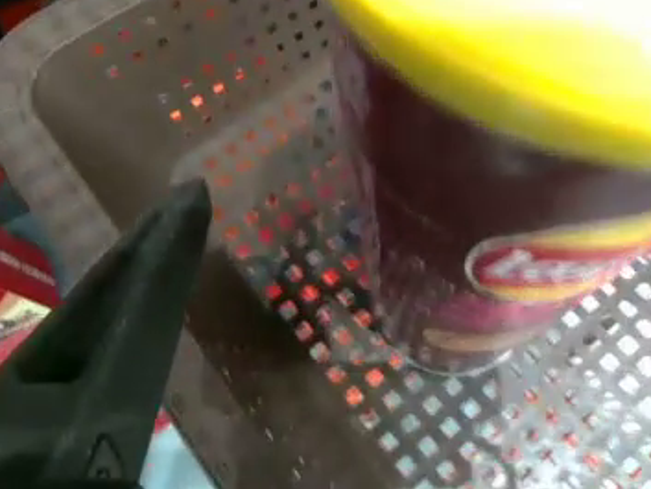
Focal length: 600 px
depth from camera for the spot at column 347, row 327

approximately 9.5 inches

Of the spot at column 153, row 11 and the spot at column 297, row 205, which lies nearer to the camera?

the spot at column 153, row 11

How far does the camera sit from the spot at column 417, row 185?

approximately 3.1 inches

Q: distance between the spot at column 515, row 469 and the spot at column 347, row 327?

approximately 3.2 inches

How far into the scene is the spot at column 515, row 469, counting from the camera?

approximately 8.6 inches

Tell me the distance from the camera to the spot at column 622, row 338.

approximately 9.0 inches

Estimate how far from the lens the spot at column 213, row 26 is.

approximately 8.8 inches

